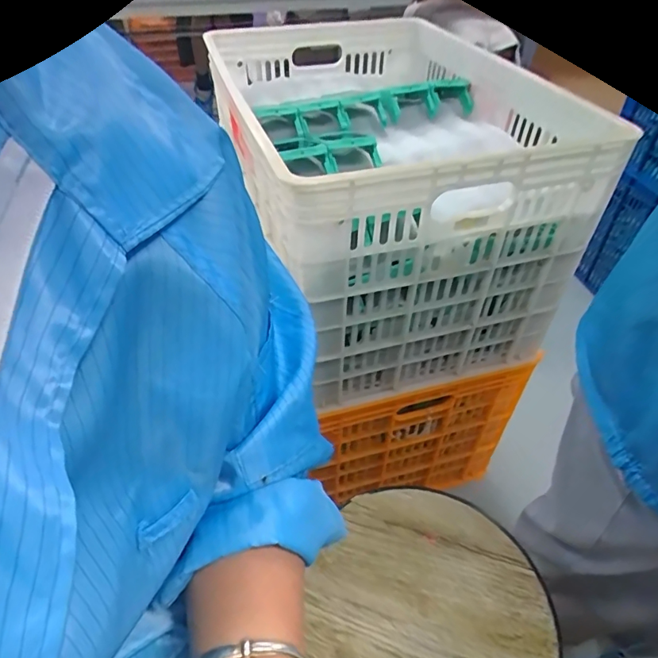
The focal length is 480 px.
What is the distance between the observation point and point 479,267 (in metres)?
0.662

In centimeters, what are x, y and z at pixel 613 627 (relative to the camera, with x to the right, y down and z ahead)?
(34.2, 35.8, 57.6)

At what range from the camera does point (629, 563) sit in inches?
18.92

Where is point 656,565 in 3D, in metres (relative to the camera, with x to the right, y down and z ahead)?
(0.307, 0.222, 0.452)

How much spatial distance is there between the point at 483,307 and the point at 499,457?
0.880m

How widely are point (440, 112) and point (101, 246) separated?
3.207ft

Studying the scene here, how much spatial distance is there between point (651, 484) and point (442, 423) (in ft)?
1.739

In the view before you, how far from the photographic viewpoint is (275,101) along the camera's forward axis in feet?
3.370

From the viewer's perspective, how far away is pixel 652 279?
0.412m

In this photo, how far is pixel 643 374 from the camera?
0.403 m

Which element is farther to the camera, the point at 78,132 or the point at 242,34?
the point at 242,34

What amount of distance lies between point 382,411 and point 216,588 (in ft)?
1.949

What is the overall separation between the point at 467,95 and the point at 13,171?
0.983 m

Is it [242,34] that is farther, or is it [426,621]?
[242,34]

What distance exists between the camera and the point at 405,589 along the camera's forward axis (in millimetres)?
532

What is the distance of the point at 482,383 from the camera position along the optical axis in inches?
34.28

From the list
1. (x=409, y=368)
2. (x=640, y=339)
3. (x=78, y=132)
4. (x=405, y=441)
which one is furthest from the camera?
(x=405, y=441)

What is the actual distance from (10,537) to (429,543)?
1.726 ft

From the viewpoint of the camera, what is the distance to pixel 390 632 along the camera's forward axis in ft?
1.647

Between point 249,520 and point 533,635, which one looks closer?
point 249,520

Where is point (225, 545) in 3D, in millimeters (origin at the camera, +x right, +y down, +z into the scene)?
(-58, 120, 264)

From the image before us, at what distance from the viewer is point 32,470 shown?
0.141 m

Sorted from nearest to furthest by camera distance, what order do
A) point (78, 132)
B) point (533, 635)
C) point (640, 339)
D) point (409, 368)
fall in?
point (78, 132)
point (640, 339)
point (533, 635)
point (409, 368)
